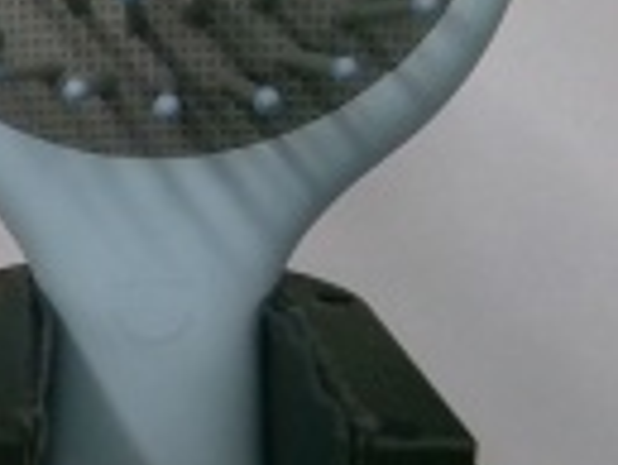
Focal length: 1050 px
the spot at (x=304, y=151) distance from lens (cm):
8.9
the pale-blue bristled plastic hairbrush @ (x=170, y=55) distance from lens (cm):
8.6
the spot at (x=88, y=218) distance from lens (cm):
8.4
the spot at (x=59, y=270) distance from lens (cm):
8.4
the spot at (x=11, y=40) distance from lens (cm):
8.3
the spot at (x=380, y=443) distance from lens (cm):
7.2
